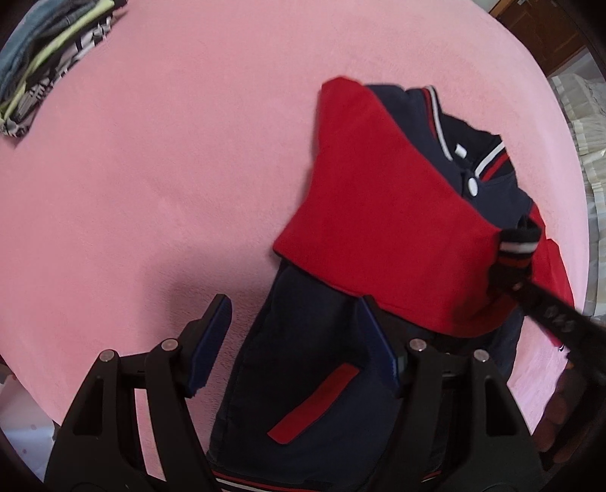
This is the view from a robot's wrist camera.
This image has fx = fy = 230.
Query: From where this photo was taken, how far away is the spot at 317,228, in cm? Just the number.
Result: 14.0
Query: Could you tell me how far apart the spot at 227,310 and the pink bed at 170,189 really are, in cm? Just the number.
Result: 10.0
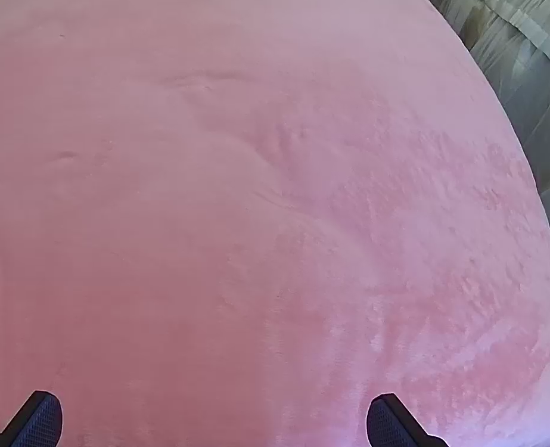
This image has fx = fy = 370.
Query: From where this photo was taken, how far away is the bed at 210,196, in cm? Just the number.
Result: 38.1
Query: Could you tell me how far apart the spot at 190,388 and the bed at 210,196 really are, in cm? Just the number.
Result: 19.7
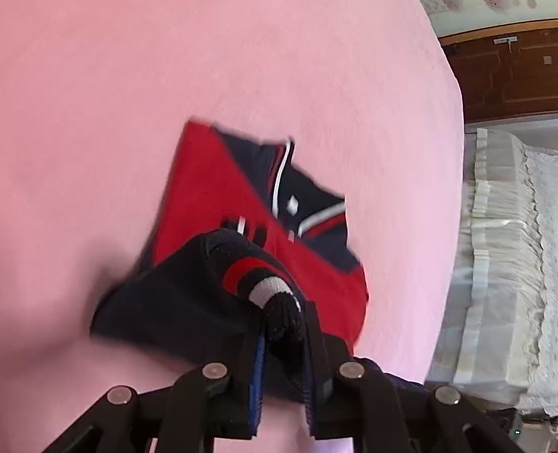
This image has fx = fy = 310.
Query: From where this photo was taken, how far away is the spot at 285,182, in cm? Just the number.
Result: 34.1
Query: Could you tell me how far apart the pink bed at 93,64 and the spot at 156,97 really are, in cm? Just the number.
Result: 6.9
